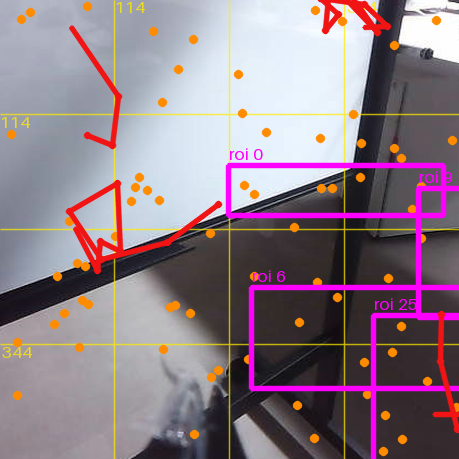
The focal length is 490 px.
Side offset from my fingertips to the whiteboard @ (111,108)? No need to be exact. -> About 121 mm left.
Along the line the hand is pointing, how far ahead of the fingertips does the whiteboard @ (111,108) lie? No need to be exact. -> Looks like 375 mm.
